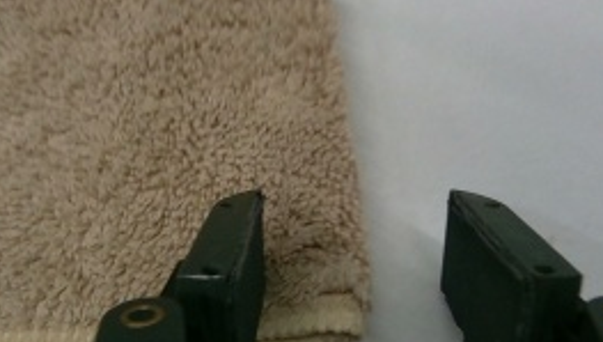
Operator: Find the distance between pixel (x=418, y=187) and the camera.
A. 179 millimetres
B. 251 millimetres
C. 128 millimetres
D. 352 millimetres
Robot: C. 128 millimetres
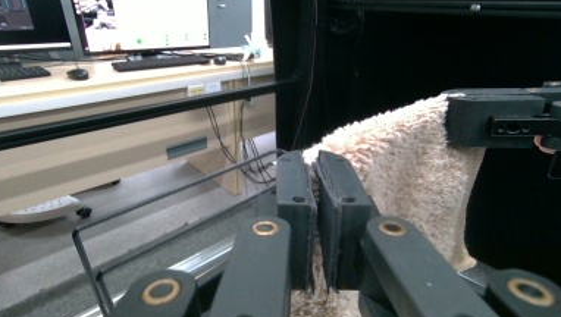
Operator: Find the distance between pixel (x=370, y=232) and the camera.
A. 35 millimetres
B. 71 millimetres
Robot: B. 71 millimetres
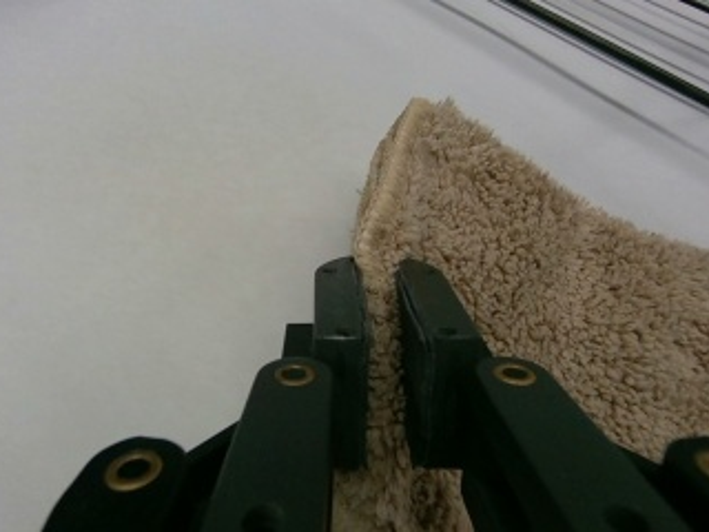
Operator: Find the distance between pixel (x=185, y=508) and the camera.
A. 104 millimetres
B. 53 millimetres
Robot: B. 53 millimetres
